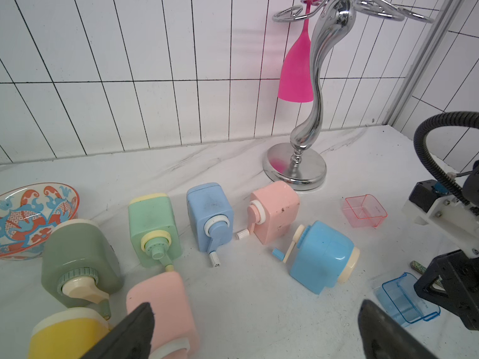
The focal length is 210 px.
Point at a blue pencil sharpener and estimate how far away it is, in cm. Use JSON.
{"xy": [326, 261], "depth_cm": 25.4}
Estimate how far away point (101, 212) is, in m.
0.35
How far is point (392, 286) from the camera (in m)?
0.32
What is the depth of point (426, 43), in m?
0.62
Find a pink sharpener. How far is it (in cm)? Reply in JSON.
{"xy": [174, 342], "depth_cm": 18.0}
